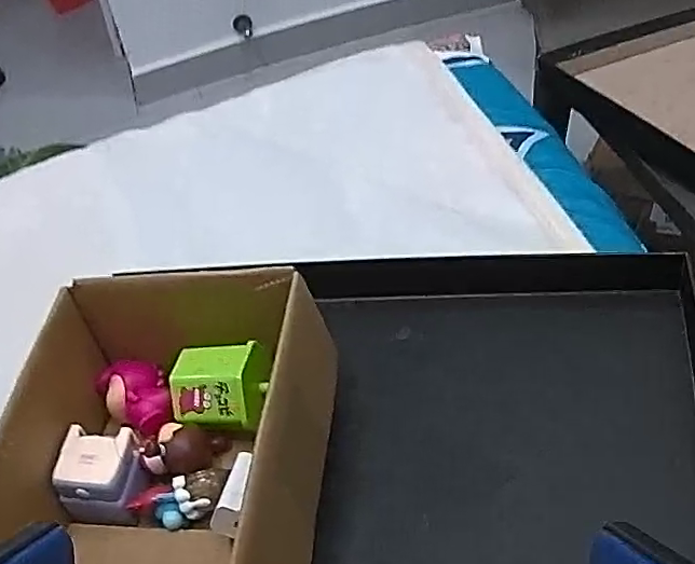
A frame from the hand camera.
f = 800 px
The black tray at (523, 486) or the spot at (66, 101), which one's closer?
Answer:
The black tray at (523, 486)
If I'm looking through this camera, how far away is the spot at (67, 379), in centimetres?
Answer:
About 47.5 centimetres
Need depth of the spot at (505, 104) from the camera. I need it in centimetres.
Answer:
About 71.3 centimetres
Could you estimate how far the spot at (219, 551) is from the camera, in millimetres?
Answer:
About 423 millimetres
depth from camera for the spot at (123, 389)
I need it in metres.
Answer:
About 0.495 metres
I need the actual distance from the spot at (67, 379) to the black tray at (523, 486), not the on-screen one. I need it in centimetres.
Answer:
About 28.2 centimetres
